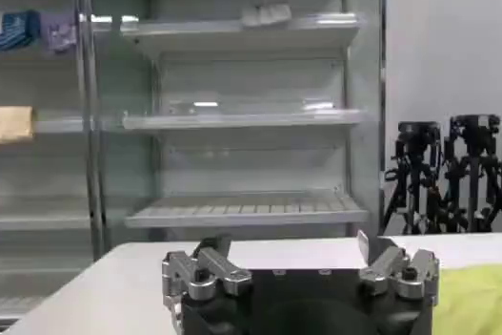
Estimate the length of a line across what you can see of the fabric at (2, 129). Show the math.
Real size: about 13.3 cm
Edge pixels: (1, 107), (3, 143)
Apparent size = sqrt((3 - 1)^2 + (143 - 107)^2) = 36 px
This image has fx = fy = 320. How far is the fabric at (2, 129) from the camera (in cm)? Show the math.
Depth = focal length * real size / apparent size = 320 * 13.3 / 36 = 118.2 cm
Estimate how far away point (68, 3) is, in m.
1.433
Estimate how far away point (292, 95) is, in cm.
154.3
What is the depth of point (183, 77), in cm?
151.1
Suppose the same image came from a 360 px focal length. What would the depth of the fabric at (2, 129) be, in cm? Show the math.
Depth = focal length * real size / apparent size = 360 * 13.3 / 36 = 133.0 cm
